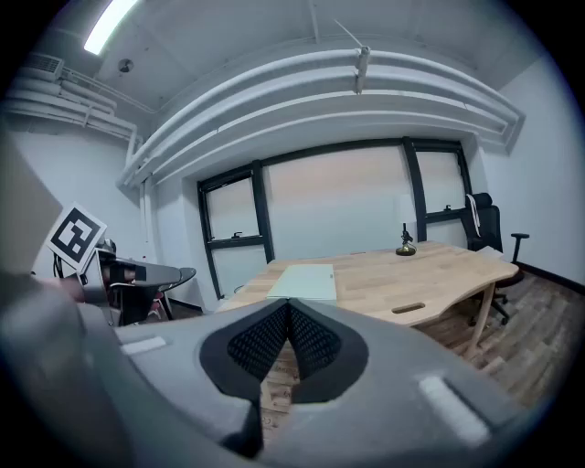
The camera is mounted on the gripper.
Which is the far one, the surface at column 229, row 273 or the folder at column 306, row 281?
the surface at column 229, row 273
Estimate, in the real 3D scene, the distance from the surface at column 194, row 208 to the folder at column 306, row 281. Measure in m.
around 1.71 m
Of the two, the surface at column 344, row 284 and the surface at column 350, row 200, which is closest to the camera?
the surface at column 344, row 284
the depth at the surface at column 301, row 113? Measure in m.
around 0.93 m
